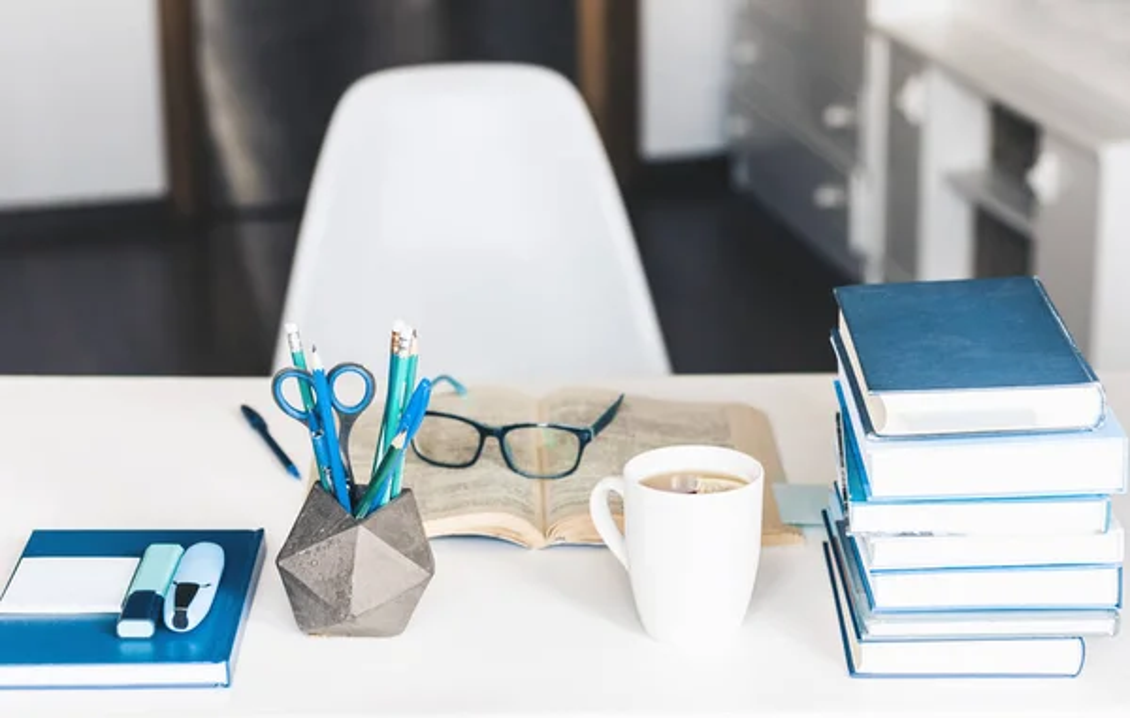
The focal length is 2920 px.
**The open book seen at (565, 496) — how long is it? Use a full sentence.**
Physically, the open book seen at (565, 496) is about 0.29 m in length.

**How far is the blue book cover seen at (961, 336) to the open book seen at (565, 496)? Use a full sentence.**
In the real scene, the blue book cover seen at (961, 336) and the open book seen at (565, 496) are separated by 0.32 m, point to point.

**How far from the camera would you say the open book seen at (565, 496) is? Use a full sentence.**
The z-distance from the camera to the open book seen at (565, 496) is 1.98 m.

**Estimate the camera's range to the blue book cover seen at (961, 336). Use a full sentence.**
The blue book cover seen at (961, 336) is at a depth of 1.80 m.

